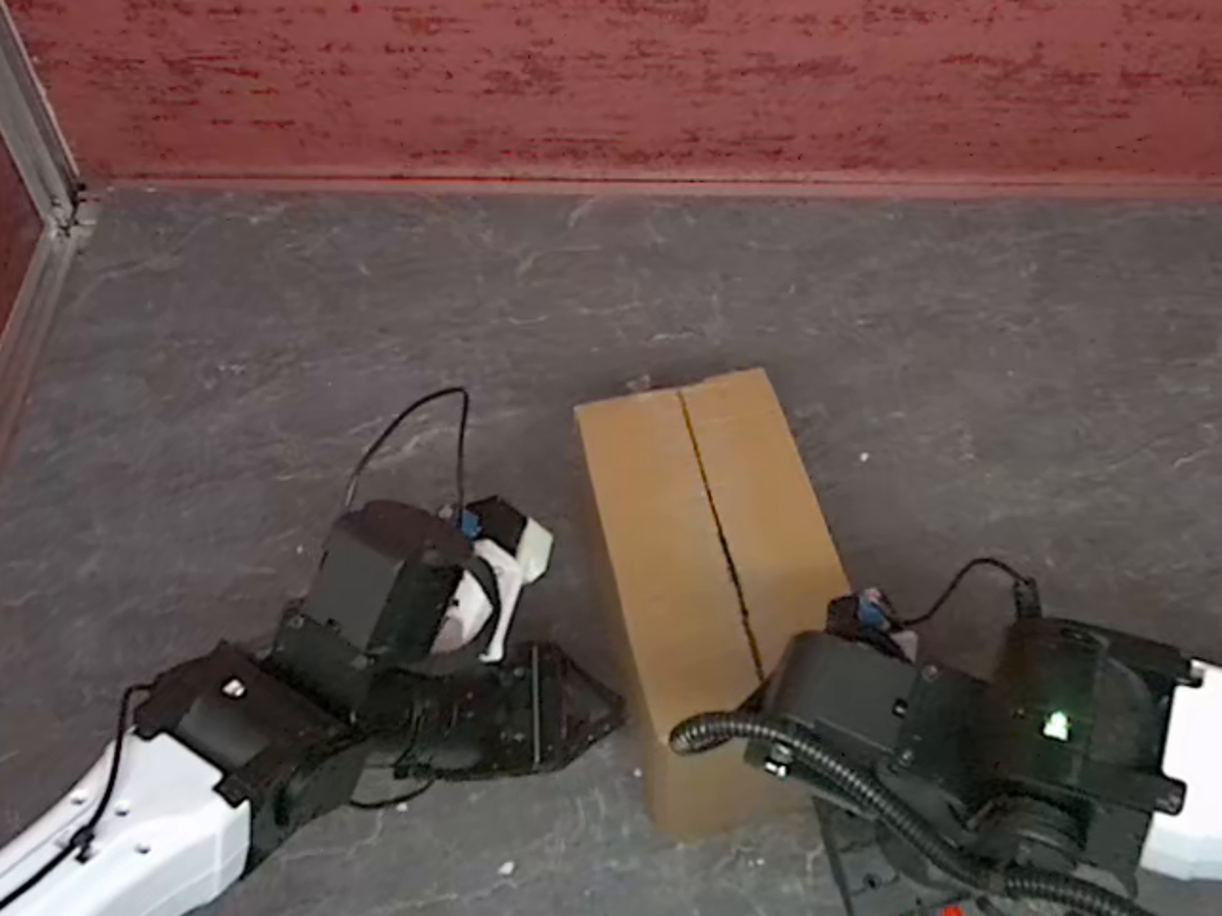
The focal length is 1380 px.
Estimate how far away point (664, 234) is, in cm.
120.6
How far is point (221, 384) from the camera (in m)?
1.096
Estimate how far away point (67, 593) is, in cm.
98.2
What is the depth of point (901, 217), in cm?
122.4
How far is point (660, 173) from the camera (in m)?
1.262
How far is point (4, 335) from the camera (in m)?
1.190
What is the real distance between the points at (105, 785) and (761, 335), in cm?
69.0
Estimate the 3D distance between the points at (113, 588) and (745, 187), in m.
0.633
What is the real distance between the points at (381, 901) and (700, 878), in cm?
19.8
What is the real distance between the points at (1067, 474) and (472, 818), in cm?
50.7
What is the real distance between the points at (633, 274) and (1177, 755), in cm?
76.2
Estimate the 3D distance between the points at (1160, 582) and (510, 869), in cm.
50.2
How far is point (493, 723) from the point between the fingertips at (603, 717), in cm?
10.9
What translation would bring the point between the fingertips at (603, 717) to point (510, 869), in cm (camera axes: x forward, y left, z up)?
6.7, 6.1, -11.5
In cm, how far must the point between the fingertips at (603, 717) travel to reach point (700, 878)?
14.7
